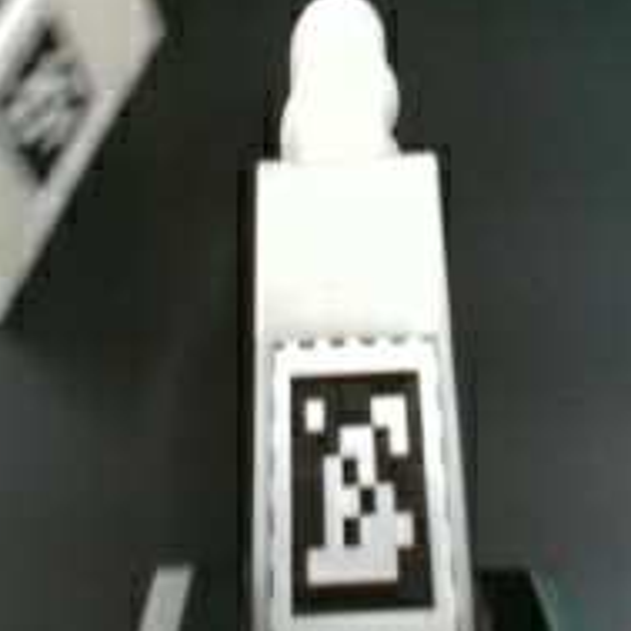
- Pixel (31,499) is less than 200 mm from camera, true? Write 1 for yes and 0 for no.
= 1
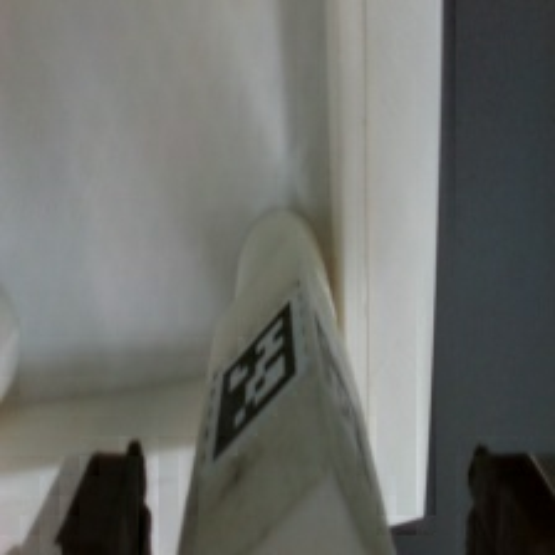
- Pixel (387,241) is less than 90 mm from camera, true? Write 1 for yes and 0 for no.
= 0
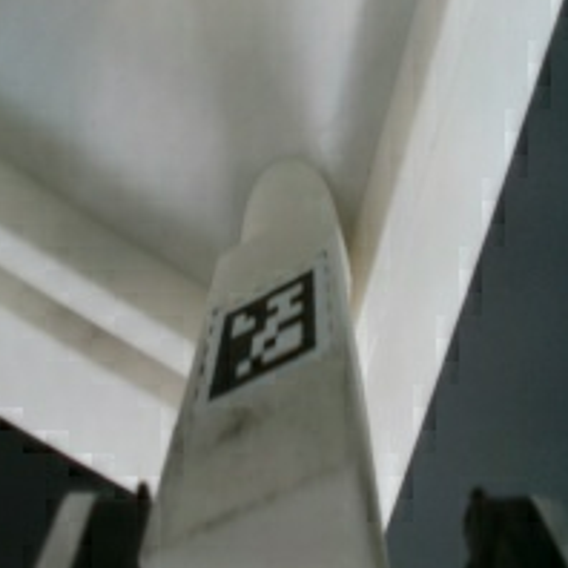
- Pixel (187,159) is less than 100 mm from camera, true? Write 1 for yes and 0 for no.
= 0
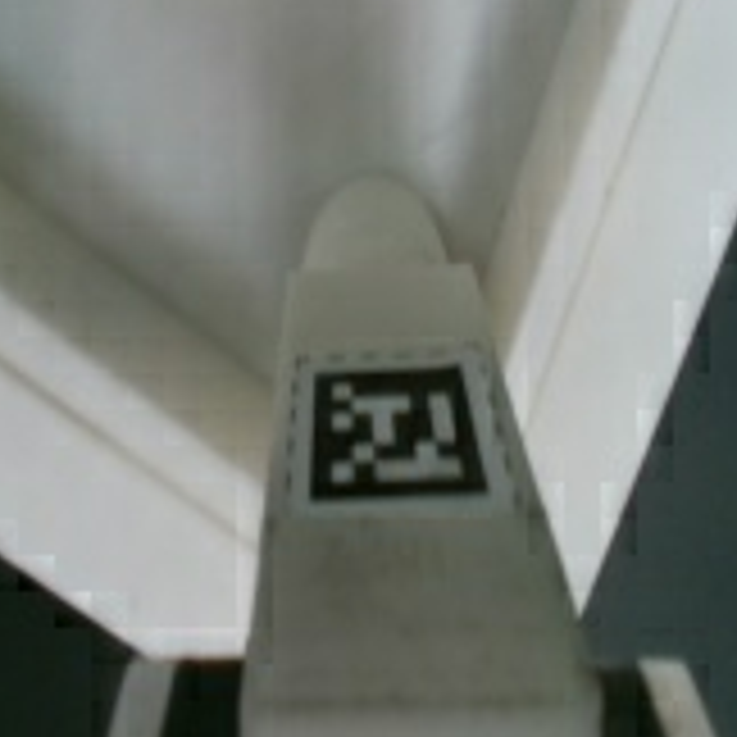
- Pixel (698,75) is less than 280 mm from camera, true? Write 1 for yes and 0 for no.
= 1
